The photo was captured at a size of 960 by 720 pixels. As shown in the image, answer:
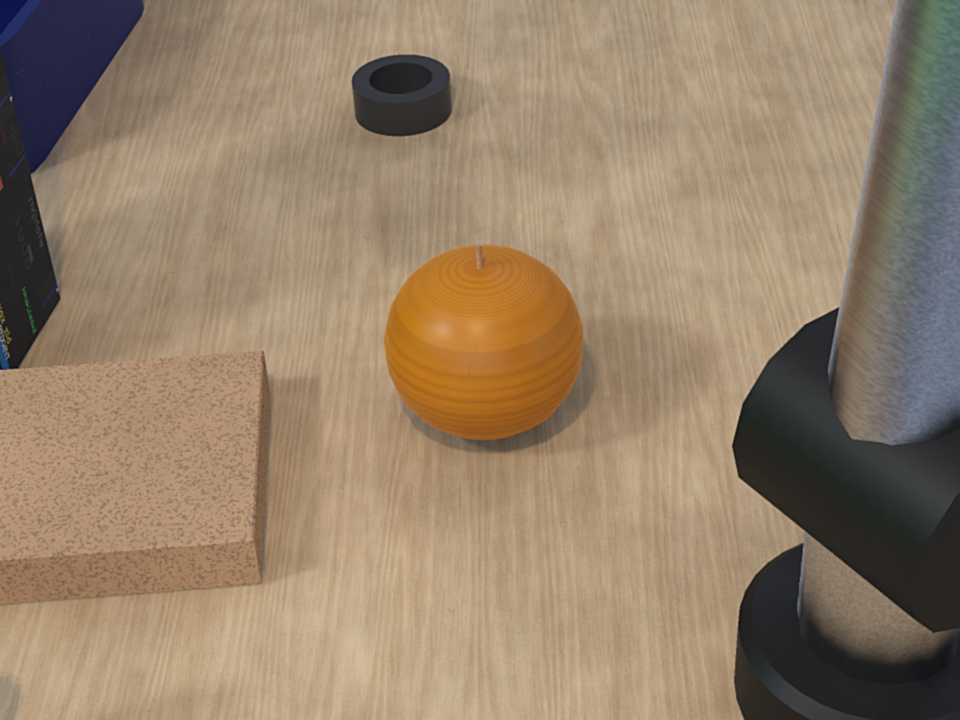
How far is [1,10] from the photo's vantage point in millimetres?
979

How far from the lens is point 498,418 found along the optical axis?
640mm

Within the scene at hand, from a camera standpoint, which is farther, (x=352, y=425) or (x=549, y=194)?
(x=549, y=194)

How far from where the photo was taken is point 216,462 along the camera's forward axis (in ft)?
2.08

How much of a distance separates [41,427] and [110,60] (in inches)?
13.16

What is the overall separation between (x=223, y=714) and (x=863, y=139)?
0.44 m

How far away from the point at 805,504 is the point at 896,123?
119 mm

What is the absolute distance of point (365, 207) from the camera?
0.81m

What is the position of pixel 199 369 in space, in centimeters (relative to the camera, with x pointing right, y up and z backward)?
(-11.1, -0.4, -68.0)

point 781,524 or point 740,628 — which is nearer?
point 740,628

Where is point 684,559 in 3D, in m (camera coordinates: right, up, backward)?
(0.073, -0.072, -0.618)

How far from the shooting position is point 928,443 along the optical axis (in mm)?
465

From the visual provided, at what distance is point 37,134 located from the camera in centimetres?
84.3

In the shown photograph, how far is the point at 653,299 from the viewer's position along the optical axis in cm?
74.1

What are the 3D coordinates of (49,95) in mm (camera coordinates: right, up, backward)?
(-214, 131, -854)

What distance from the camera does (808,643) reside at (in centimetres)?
53.7

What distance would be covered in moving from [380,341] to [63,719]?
22.2 centimetres

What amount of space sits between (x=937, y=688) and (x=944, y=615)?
1.85 inches

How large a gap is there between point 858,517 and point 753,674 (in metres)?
0.08

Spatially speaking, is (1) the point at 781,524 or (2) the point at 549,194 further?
(2) the point at 549,194

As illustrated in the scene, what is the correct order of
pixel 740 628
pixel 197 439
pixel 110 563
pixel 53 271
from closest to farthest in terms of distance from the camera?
pixel 740 628, pixel 110 563, pixel 197 439, pixel 53 271

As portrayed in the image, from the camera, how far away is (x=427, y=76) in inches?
34.43

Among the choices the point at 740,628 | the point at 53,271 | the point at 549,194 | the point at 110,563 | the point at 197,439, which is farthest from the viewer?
the point at 549,194
